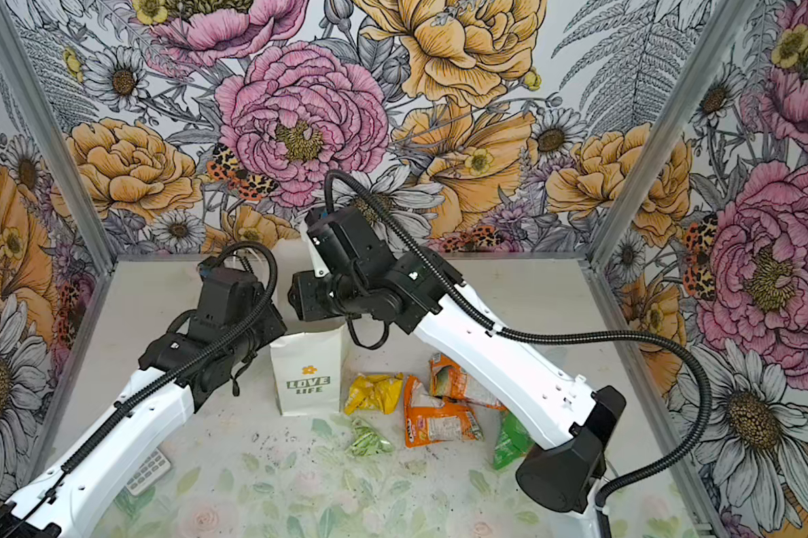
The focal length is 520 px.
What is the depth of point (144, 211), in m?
1.179
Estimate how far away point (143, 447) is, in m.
0.503
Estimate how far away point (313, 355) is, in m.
0.816
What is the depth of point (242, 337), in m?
0.656
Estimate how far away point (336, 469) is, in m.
0.907
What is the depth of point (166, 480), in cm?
89.2
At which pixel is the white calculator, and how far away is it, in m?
(157, 464), 0.896 m
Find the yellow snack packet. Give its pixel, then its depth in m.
(382, 392), 0.907 m
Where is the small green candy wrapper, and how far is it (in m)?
(366, 443), 0.896 m
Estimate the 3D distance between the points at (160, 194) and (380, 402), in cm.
66.9
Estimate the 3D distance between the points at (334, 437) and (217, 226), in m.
0.576
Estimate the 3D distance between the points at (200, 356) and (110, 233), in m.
0.827
